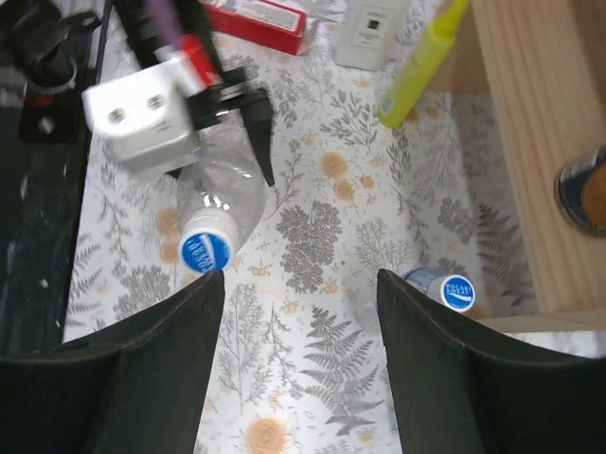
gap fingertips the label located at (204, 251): 65 millimetres
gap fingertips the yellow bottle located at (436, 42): 389 millimetres
